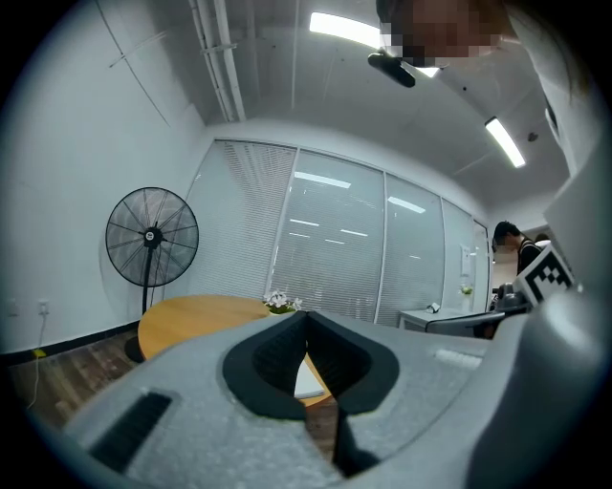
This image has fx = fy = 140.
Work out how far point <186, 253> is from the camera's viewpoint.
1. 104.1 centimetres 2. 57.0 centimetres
1.
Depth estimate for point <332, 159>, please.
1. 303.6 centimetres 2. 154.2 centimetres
2.
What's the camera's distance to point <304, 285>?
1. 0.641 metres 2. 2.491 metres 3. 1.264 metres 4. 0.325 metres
3.
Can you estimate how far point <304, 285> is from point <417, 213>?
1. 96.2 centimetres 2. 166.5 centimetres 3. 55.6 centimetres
2.
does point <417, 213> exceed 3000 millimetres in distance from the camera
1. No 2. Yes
1.
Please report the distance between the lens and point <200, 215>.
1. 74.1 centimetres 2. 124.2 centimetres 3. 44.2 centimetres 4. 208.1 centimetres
2.
